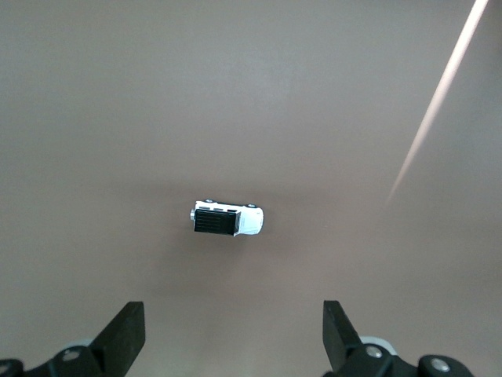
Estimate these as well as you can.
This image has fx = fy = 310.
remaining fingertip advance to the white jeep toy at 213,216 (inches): 14.6
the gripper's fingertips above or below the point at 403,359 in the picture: above
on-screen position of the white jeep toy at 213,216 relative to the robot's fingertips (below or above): above
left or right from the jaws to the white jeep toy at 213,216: left
